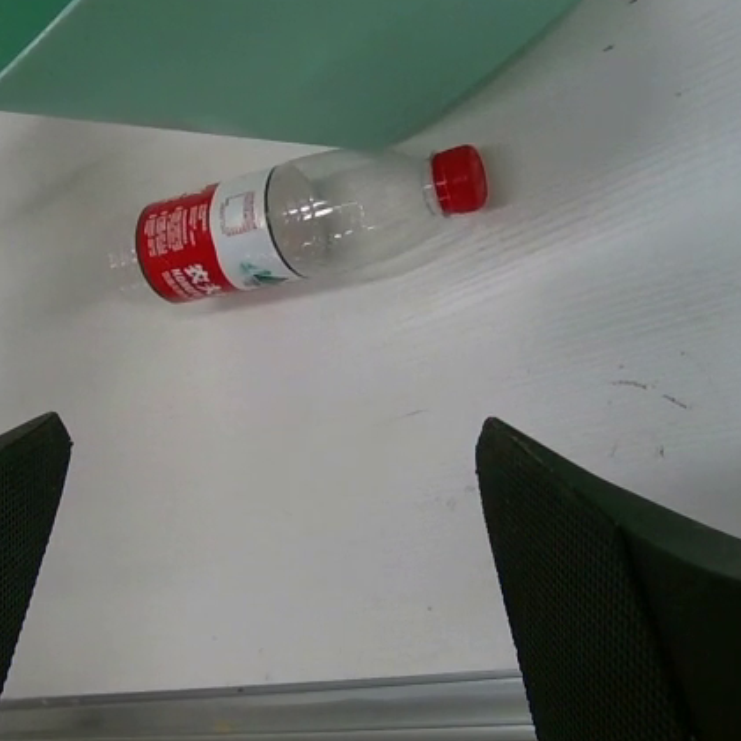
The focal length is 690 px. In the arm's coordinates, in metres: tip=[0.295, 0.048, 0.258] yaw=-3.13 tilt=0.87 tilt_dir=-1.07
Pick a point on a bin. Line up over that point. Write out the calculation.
Bin: at (266, 7)
Going straight down, the gripper lands at: (514, 323)
Offset right in the image ≈ -0.026 m
Offset up in the image ≈ 0.101 m
Image right, in the arm's axes = (cos(yaw), sin(yaw)) = (cos(-3.13), sin(-3.13)) = (-1.000, -0.012)
Image up, in the arm's axes = (-sin(yaw), cos(yaw)) = (0.012, -1.000)
Move = offset right × image right + offset up × image up = -0.026 × (-1.000, -0.012) + 0.101 × (0.012, -1.000) = (0.027, -0.101) m
Goal = tip + move = (0.295, 0.048) + (0.027, -0.101) = (0.322, -0.053) m
Length of the move = √(0.027² + (-0.101)²) = 0.105 m
Already lined up (within 0.02 m)? 0.105 ≥ 0.02, so no
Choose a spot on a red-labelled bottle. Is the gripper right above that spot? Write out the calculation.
Red-labelled bottle: at (300, 233)
Going straight down, the gripper lands at: (514, 323)
Offset right in the image ≈ -0.105 m
Offset up in the image ≈ 0.046 m
Image right, in the arm's axes = (cos(yaw), sin(yaw)) = (cos(-3.13), sin(-3.13)) = (-1.000, -0.012)
Image up, in the arm's axes = (-sin(yaw), cos(yaw)) = (0.012, -1.000)
Move = offset right × image right + offset up × image up = -0.105 × (-1.000, -0.012) + 0.046 × (0.012, -1.000) = (0.106, -0.045) m
Goal = tip + move = (0.295, 0.048) + (0.106, -0.045) = (0.401, 0.003) m
Length of the move = √(0.106² + (-0.045)²) = 0.115 m
Lined up (within 0.02 m)? 0.115 ≥ 0.02, so no
